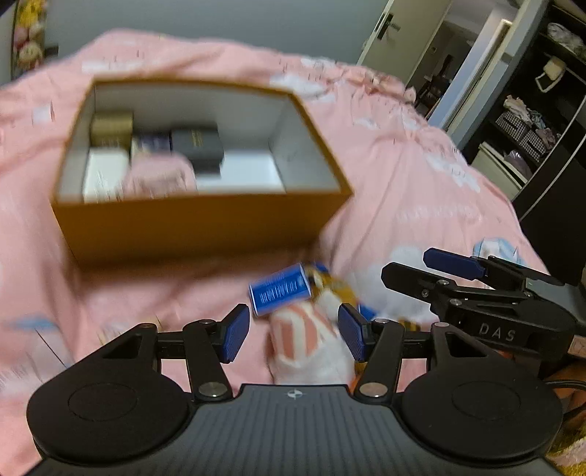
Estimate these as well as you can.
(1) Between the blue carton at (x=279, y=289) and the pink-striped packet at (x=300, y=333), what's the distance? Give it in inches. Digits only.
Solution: 2.5
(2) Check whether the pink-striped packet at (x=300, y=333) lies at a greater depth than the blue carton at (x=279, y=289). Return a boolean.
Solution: False
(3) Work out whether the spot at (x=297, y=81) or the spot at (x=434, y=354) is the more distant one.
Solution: spot at (x=297, y=81)
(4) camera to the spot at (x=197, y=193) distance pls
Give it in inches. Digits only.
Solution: 8.2
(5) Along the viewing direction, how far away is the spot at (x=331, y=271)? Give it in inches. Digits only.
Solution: 12.9
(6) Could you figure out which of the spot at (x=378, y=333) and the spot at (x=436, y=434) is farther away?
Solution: spot at (x=378, y=333)
